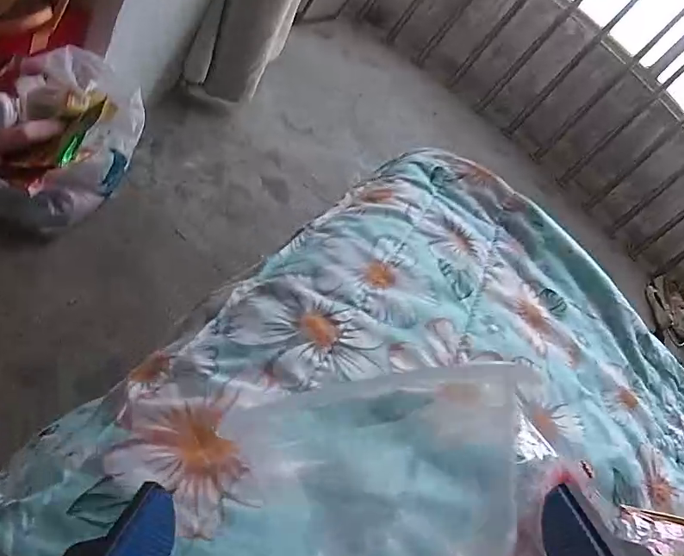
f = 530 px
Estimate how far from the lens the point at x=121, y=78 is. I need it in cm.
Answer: Somewhere near 78.8 centimeters.
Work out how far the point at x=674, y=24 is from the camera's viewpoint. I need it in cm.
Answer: The camera is 148.9 centimeters from the point at x=674, y=24.
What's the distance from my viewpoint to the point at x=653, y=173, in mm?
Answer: Roughly 1828 millimeters.
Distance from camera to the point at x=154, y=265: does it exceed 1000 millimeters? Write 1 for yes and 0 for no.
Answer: 0
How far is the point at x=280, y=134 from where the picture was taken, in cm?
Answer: Its depth is about 120.6 centimeters.
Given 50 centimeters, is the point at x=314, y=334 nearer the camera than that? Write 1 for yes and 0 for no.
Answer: 1
